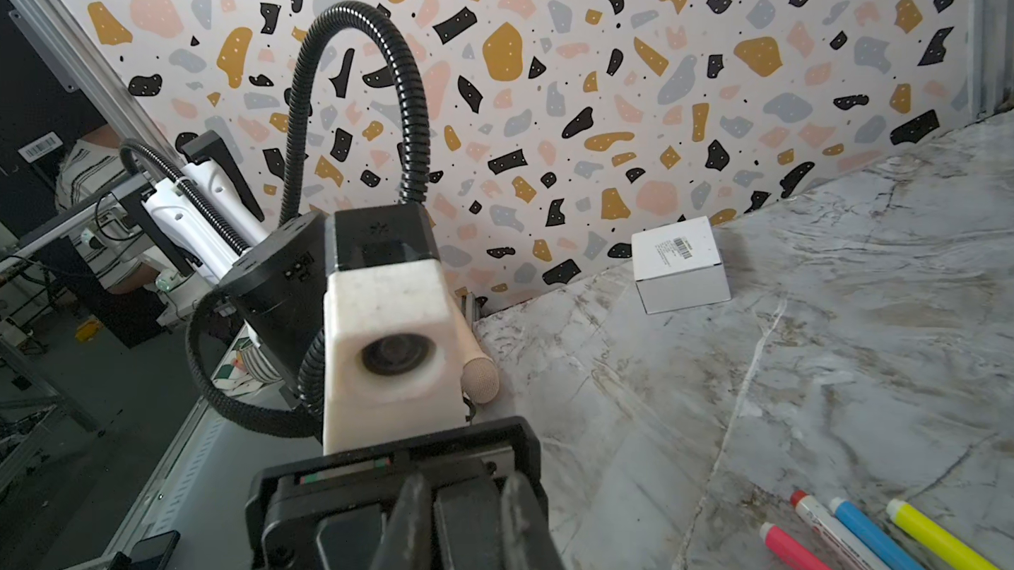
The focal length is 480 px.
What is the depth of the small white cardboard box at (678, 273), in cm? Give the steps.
True span ≈ 9.6 cm
Edge pixels: (666, 225), (688, 307)
Span in pixels = √((688 - 666)² + (307 - 225)²) = 85 px
Depth = focal length · true span / span in pixels = 480 · 9.6 / 85 = 54.2 cm
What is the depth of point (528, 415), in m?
0.53
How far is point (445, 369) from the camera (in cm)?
12.9
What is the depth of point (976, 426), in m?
0.34
